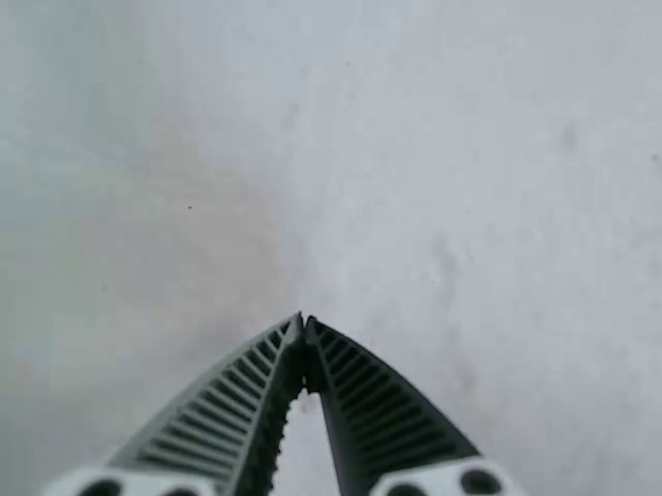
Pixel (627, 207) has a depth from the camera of 5.4 inches.
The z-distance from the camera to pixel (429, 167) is 5.4 inches.
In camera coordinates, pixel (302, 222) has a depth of 5.4 inches.
